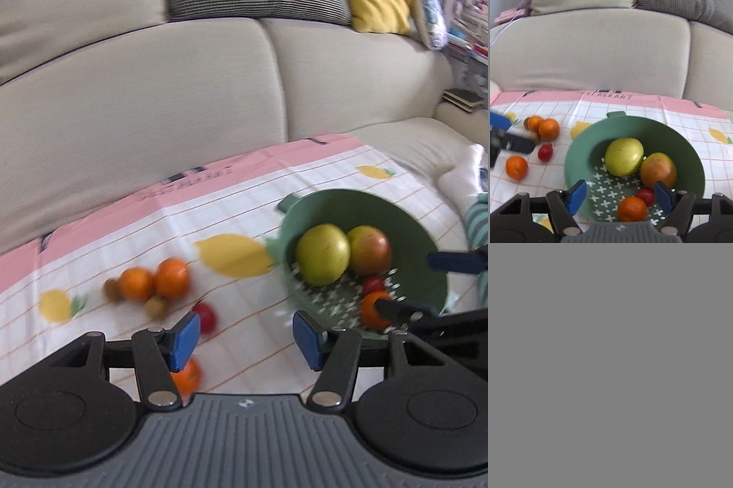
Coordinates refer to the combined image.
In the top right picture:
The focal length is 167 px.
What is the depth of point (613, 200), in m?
0.270
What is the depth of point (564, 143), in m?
0.336
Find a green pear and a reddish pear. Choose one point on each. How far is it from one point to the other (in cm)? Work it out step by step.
Green pear: at (624, 156), depth ≈ 26.0 cm
Reddish pear: at (658, 169), depth ≈ 24.9 cm
Difference in the image plane ≈ 5.6 cm
Depth difference = 26.0 - 24.9 = 1.1 cm
Straight-line distance = √(difference in the image plane² + depth difference²) = √(5.6² + 1.1²) = 5.7 cm
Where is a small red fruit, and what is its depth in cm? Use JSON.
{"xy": [646, 196], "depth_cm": 25.4}
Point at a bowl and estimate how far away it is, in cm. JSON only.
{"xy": [687, 150], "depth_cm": 26.0}
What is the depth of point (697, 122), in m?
0.427
